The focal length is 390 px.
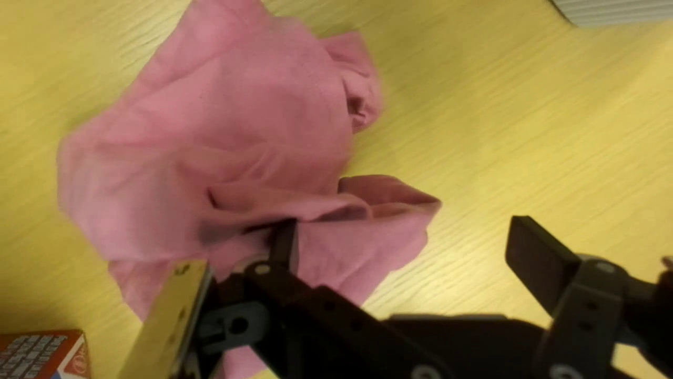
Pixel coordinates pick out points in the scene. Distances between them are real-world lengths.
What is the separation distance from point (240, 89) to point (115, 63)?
83mm

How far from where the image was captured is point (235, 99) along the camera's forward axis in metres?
0.210

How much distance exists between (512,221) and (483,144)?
0.140 m

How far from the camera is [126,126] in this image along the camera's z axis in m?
0.203

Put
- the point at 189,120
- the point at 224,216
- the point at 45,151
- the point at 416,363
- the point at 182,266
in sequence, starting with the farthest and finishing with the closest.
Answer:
the point at 45,151 > the point at 189,120 > the point at 224,216 > the point at 182,266 > the point at 416,363

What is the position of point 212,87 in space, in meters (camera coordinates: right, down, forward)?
(-0.068, -0.056, 0.211)

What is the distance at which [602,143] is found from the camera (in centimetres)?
30.5

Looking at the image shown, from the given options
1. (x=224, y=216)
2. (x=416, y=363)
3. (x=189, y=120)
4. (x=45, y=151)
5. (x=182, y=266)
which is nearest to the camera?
(x=416, y=363)

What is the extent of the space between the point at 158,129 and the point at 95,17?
0.080 metres

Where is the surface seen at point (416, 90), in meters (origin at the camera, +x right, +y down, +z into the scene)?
(0.055, -0.068, 0.265)

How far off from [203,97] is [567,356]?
19.7 centimetres

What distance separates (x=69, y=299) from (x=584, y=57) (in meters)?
0.400

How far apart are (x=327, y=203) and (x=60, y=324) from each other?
0.227m

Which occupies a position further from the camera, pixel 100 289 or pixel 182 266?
pixel 100 289

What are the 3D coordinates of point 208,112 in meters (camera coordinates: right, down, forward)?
(-0.069, -0.042, 0.209)

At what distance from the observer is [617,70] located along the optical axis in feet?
0.954

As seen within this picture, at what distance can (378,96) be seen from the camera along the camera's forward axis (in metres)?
0.236

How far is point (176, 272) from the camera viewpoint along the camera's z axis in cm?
11.0

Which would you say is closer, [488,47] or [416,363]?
[416,363]

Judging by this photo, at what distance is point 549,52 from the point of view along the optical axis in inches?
10.90

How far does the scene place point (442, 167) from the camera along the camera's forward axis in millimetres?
284

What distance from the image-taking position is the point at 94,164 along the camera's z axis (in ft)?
0.563
